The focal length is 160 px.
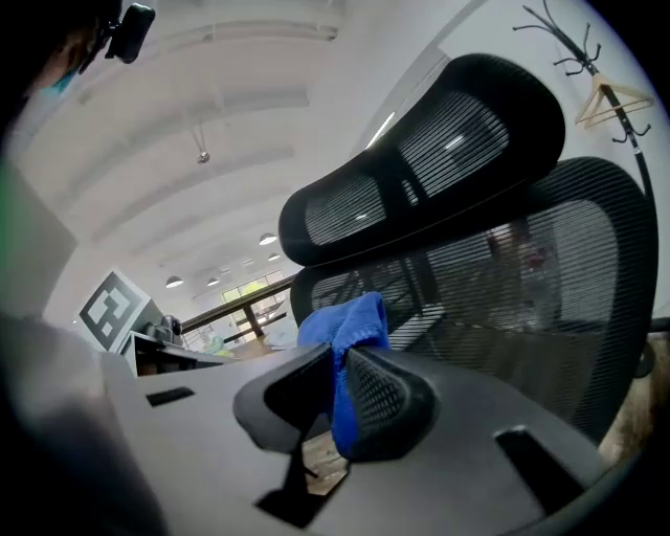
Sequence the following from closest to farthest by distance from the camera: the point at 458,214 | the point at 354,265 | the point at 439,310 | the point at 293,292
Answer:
1. the point at 458,214
2. the point at 439,310
3. the point at 354,265
4. the point at 293,292

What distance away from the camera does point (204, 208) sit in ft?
10.533

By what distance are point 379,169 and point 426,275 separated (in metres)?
0.145

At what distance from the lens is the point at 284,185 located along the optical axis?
3.990m

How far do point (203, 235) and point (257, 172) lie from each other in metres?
2.842

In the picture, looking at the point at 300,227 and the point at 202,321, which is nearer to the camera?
the point at 300,227

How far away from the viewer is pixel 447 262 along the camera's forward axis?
0.484 feet

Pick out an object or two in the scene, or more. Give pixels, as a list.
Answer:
- blue cloth [341,318]

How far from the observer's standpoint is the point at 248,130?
2.011 meters

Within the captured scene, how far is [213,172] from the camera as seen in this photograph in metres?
2.438

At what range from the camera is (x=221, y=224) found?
13.546 feet

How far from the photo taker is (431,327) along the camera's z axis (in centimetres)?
15.9

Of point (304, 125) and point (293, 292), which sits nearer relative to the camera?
point (293, 292)

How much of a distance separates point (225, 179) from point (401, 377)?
4.212 metres

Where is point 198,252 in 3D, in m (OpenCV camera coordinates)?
(-5.068, -0.460, 4.591)

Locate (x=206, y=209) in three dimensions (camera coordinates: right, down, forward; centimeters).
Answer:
(-344.0, -144.8, 328.5)

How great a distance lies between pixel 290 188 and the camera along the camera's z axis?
13.960 ft

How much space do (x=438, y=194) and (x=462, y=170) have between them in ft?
0.107
